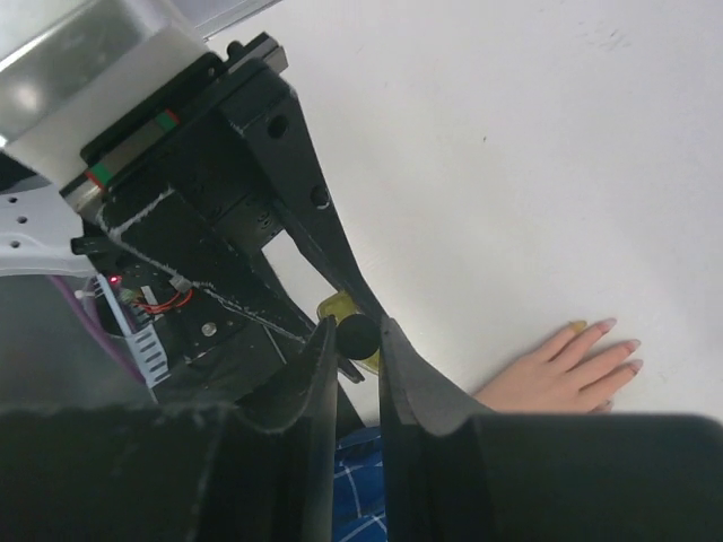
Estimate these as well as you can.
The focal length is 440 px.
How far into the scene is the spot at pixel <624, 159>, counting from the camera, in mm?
471 mm

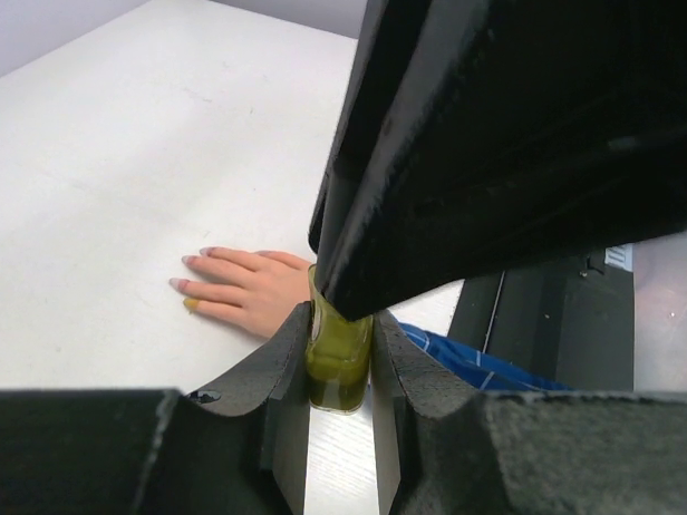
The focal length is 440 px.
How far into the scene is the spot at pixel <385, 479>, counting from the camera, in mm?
99 mm

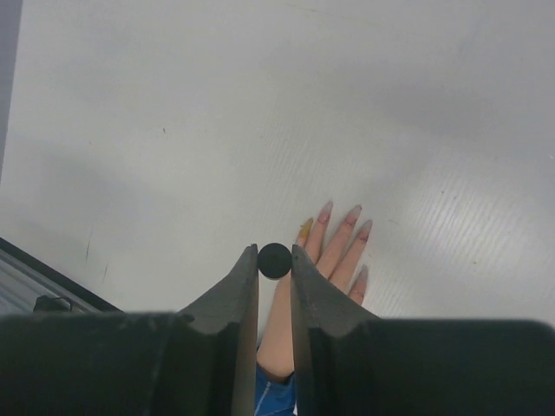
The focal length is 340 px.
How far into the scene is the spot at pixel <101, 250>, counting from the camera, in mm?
494 mm

